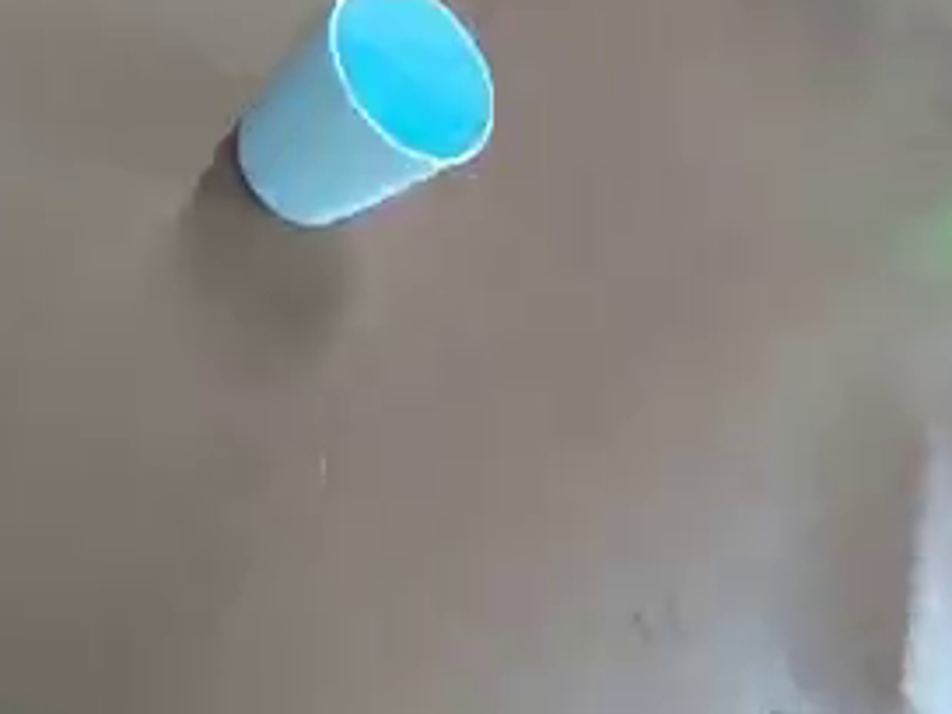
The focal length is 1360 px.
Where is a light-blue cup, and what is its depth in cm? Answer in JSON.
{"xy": [379, 138], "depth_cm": 48.2}
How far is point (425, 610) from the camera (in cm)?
51.9
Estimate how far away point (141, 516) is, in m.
0.457
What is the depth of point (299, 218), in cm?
54.7
